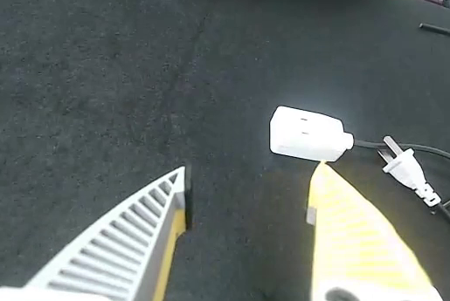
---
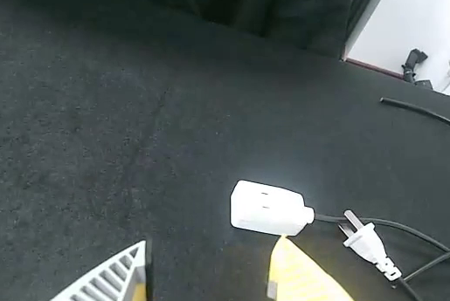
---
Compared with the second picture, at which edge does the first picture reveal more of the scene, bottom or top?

bottom

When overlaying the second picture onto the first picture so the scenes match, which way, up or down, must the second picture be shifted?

up

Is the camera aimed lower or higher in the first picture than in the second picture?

lower

